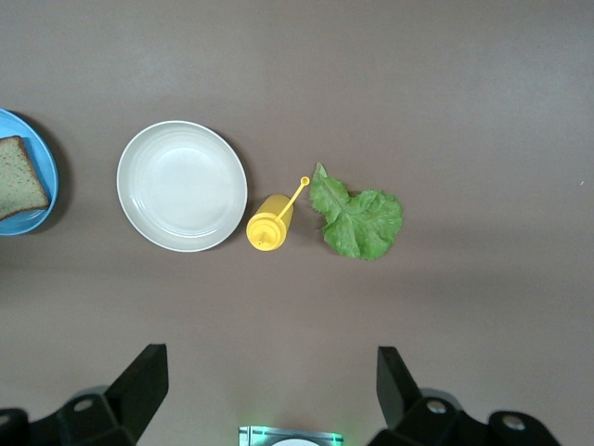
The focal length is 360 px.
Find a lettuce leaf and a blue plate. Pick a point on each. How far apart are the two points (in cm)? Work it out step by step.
Lettuce leaf: at (364, 222), depth: about 54.3 cm
Blue plate: at (28, 220), depth: about 57.0 cm
Gap across the image: about 53.2 cm
Depth gap = 57.0 - 54.3 = 2.7 cm
Distance = sqrt(gap across the image^2 + depth gap^2) = sqrt(53.2^2 + 2.7^2) = 53.3 cm
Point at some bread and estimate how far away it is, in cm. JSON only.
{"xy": [21, 190], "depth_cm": 55.0}
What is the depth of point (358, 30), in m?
0.490
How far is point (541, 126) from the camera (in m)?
0.509
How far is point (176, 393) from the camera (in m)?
0.657
